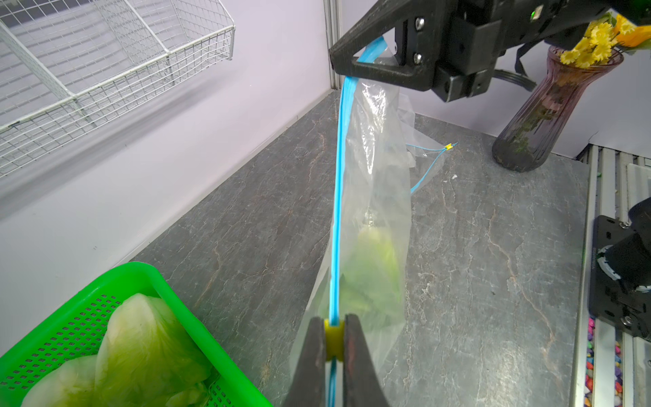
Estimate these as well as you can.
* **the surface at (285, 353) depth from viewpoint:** 34.8 centimeters
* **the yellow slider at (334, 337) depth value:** 8.3 centimeters
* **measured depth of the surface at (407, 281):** 39.6 centimeters
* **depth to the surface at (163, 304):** 32.2 centimeters
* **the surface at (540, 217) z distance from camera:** 44.5 centimeters
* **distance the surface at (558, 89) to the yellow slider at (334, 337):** 56.4 centimeters
